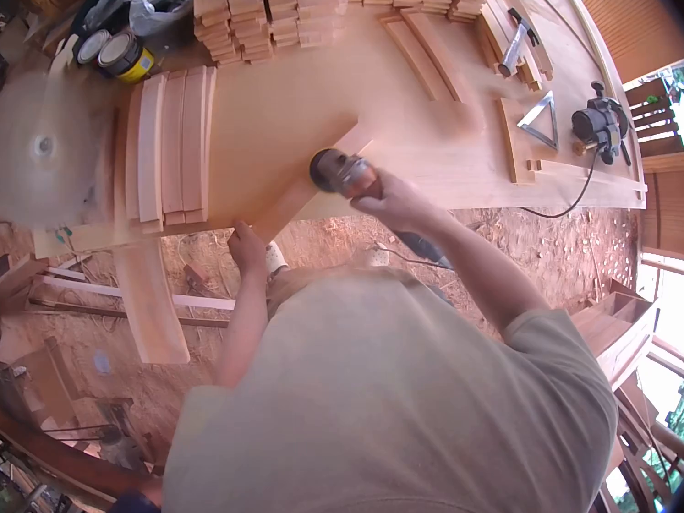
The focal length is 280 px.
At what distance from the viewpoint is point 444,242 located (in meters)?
0.383

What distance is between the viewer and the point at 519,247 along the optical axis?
145.8 cm

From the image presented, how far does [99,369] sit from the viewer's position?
1141mm

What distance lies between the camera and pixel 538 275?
1.482m

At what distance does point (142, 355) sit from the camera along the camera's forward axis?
1.820 feet

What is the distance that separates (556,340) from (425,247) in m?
0.285

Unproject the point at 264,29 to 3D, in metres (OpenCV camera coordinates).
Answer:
(-0.138, -0.454, 0.408)

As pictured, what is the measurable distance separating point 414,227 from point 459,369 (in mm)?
238

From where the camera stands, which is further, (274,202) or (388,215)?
(274,202)

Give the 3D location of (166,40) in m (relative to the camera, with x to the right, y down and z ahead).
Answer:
(-0.427, -0.563, 0.450)

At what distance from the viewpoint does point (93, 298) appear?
3.866 ft

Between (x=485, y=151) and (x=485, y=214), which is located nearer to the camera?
(x=485, y=151)

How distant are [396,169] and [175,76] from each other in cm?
56.2

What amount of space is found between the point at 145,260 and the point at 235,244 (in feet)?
0.785

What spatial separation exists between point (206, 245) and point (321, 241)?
579 mm

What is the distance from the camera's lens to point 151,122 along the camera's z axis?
434 mm

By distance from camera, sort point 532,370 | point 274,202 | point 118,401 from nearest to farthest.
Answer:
point 532,370, point 274,202, point 118,401

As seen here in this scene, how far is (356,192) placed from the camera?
1.459ft

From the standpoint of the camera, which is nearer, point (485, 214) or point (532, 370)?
point (532, 370)

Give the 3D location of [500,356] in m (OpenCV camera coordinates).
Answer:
(0.149, 0.090, 0.219)

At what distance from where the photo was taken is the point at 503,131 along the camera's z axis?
1.867 feet

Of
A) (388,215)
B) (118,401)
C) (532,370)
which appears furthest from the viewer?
(118,401)

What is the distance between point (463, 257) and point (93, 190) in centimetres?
74.6
